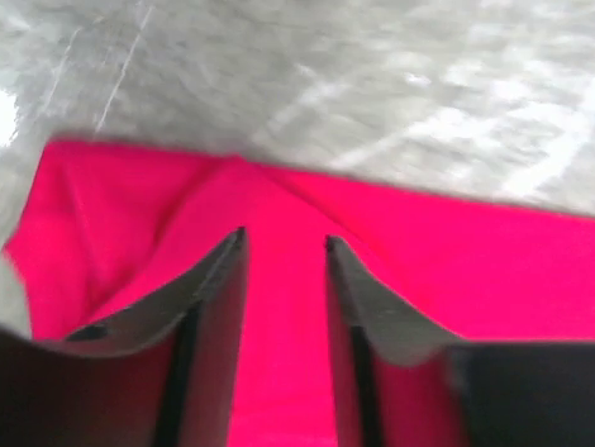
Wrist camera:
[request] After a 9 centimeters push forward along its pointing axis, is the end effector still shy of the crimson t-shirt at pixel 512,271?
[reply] yep
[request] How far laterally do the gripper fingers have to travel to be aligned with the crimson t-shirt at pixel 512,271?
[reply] Approximately 6.4 inches right.
